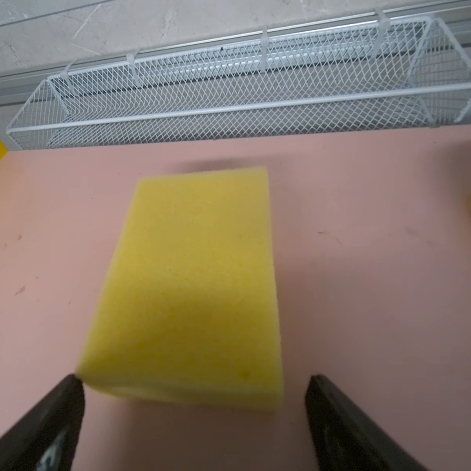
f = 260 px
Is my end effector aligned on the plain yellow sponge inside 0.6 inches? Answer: No.
